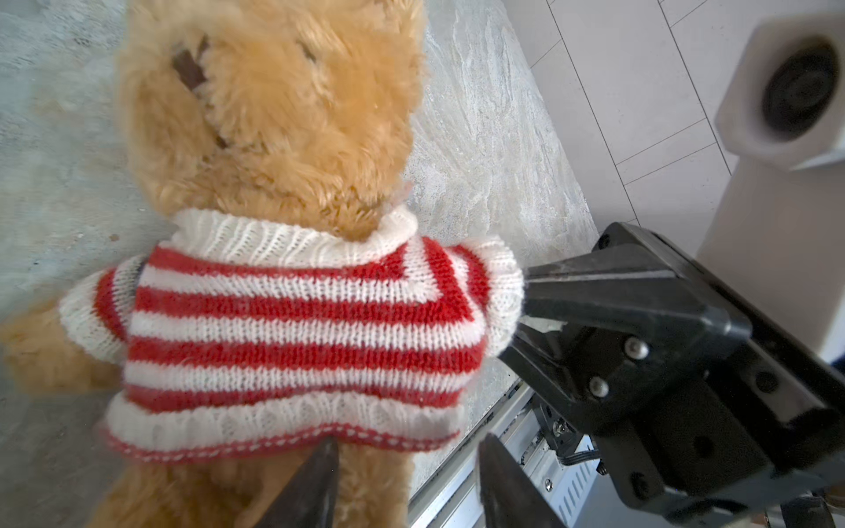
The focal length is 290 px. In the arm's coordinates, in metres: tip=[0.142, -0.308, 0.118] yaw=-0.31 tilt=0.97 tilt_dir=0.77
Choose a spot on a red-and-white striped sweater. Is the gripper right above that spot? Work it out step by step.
Red-and-white striped sweater: at (302, 329)
Spot straight below the gripper: (405, 451)
Gap right in the image: about -0.035 m
Gap up in the image: about 0.034 m
Image right, in the arm's axes = (cos(yaw), sin(yaw)) = (cos(-0.31), sin(-0.31)) = (0.952, -0.305)
Image up, in the arm's axes = (-sin(yaw), cos(yaw)) = (0.305, 0.952)
Move = gap right * image right + gap up * image up = -0.035 * (0.952, -0.305) + 0.034 * (0.305, 0.952) = (-0.023, 0.043) m
Goal = tip + move = (0.142, -0.308) + (-0.023, 0.043) = (0.119, -0.265) m
Length of the move = sqrt((-0.023)^2 + 0.043^2) = 0.049 m
Lined up (within 0.02 m)? 0.049 >= 0.02, so no
